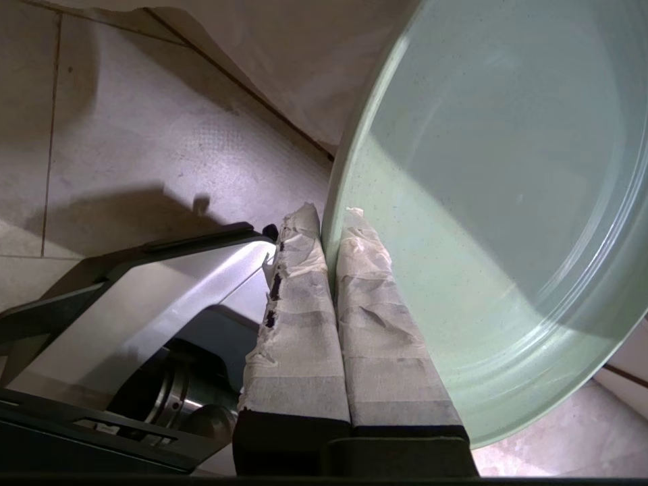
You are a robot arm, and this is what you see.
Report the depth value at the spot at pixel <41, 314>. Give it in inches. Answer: 16.0 inches
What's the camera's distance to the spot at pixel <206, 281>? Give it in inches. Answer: 18.2 inches
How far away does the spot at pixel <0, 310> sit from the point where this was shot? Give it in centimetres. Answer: 57.9 centimetres
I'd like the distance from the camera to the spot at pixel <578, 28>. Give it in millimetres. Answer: 163 millimetres
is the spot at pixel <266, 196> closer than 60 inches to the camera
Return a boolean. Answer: true
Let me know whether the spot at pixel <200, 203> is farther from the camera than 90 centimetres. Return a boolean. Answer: false
